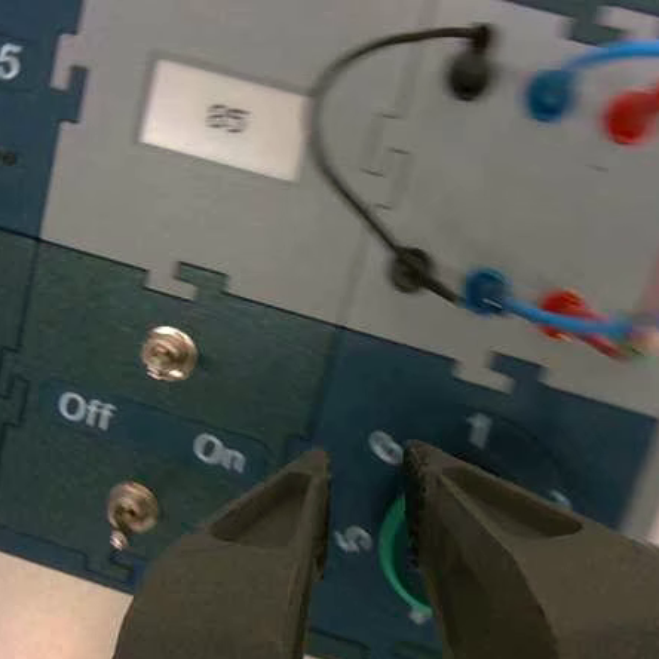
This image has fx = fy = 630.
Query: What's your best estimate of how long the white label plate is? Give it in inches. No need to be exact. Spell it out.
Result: Two inches
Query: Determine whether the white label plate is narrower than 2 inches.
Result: Yep
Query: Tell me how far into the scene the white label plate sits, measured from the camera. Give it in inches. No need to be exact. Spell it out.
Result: Seven inches
